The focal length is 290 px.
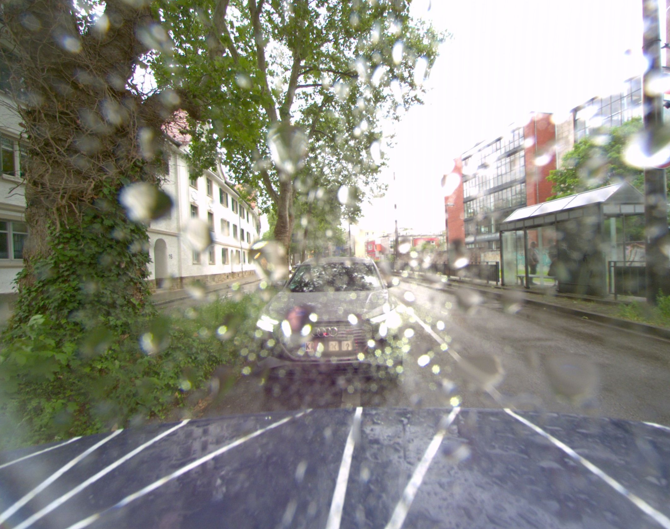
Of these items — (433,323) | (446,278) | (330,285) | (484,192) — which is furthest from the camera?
(484,192)

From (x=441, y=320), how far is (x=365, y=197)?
12.6m

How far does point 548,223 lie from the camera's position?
869 centimetres

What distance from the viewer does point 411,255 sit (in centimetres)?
5006

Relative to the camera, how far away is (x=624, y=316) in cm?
552

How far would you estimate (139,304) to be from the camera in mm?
3595

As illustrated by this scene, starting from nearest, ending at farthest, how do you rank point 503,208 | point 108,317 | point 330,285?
point 108,317 < point 330,285 < point 503,208

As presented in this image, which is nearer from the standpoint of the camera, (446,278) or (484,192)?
(446,278)

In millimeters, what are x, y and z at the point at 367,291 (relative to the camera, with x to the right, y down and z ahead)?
(639, 506, 5401)

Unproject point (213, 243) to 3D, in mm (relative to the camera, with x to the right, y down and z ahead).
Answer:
(-10646, -1889, 26671)

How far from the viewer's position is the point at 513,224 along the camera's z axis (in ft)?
34.0

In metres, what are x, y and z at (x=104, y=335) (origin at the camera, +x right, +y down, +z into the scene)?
(-2.38, 0.74, 3.24)

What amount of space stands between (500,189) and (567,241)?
3304cm

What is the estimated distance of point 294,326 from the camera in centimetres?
333

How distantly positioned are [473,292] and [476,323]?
19.5ft

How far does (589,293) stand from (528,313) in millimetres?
1638

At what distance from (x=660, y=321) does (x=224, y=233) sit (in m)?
30.5

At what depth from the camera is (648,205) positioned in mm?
20789

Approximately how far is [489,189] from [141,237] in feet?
142

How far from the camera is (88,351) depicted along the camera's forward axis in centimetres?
301

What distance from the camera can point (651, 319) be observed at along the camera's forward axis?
16.8 feet

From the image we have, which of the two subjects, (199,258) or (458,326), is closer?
(458,326)

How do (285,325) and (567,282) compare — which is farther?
(567,282)
